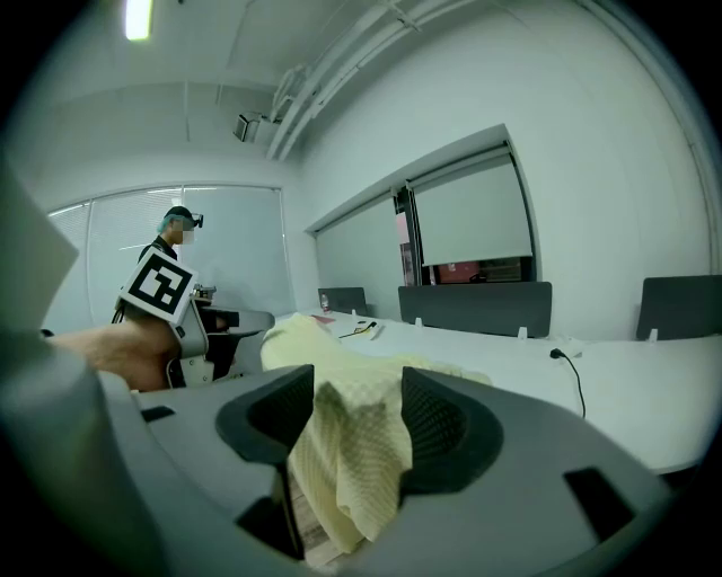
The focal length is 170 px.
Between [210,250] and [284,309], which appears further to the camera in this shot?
[284,309]

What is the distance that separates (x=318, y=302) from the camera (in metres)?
2.21

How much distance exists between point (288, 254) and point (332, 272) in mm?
593

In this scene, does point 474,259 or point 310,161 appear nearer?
point 474,259

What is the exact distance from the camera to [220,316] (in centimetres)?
17.4

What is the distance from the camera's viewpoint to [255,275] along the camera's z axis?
1740mm

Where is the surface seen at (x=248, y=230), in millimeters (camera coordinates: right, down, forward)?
(-1266, -614, 1687)

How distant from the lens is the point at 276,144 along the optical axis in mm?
1562

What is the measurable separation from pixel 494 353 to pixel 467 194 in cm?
89.0

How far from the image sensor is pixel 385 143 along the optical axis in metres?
1.02

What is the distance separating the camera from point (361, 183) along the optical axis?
4.125ft

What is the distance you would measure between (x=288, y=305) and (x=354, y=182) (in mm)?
1552

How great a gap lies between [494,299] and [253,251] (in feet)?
7.07

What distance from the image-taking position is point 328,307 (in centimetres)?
165.4

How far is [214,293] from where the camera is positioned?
4.775 ft

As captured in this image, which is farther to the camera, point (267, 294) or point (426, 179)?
point (267, 294)

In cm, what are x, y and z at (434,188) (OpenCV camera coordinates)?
(50.0, -64.6, 101.0)
